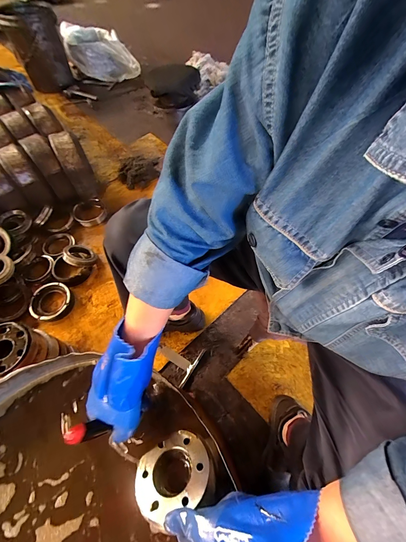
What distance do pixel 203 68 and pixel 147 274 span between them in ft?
3.79

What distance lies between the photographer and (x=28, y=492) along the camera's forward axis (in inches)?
15.41

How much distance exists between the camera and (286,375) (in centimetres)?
73.5

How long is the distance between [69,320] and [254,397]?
0.62 meters

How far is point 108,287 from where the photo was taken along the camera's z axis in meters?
0.85

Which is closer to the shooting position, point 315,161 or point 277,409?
point 315,161

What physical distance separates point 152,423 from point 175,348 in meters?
0.32

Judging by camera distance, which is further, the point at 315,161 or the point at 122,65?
the point at 122,65

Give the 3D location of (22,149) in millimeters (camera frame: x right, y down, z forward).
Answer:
(-592, -396, 811)

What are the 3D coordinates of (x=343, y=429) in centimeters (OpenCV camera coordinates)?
(19.5, 22.0, 34.4)

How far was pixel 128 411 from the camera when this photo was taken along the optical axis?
0.34 metres

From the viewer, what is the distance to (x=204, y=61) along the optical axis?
106.3 centimetres

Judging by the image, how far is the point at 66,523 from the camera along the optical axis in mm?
372

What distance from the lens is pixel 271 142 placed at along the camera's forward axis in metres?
0.20

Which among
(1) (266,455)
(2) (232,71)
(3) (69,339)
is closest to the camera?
(2) (232,71)

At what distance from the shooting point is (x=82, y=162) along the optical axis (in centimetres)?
86.6

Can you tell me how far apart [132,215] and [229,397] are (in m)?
0.57

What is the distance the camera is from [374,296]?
214 mm

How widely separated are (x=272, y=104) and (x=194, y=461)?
47.7cm

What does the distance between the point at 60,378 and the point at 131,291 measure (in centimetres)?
30.1

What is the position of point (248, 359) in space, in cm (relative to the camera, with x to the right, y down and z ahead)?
(13.8, 27.0, 75.2)

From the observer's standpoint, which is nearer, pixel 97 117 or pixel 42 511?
pixel 42 511

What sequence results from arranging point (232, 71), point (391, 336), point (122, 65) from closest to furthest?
point (232, 71) < point (391, 336) < point (122, 65)
